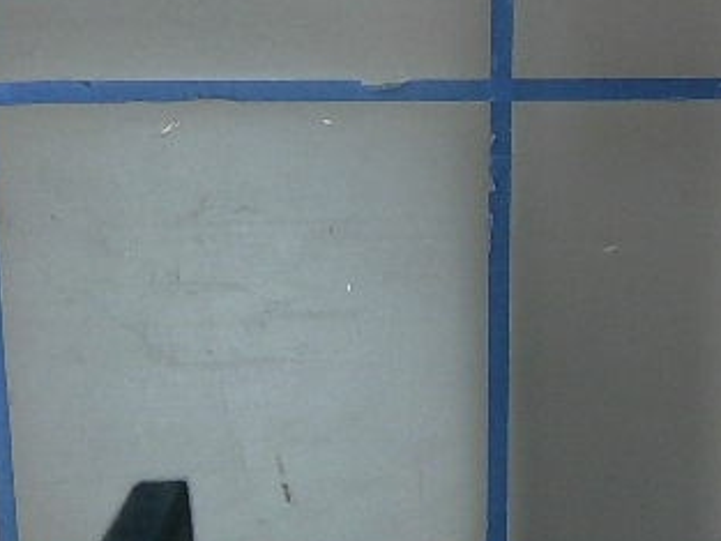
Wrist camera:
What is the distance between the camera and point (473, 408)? 20 inches.
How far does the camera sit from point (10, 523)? 22 inches.
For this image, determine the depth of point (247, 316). 20 inches.
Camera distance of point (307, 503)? 21 inches.
